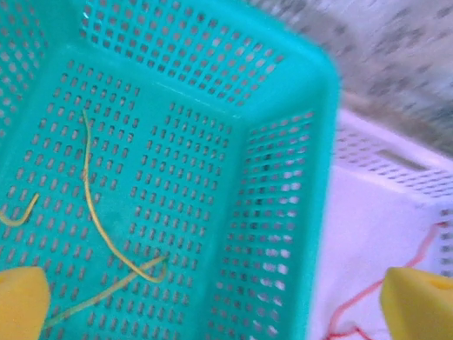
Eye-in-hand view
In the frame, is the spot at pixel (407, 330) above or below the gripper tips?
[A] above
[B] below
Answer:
[B]
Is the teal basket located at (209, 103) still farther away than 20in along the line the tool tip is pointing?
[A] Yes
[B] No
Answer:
[B]
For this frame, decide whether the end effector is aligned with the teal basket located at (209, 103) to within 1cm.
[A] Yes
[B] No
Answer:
[B]
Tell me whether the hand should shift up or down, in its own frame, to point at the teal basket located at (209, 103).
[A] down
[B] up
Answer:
[A]
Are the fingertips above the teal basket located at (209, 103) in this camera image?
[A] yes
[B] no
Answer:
[B]
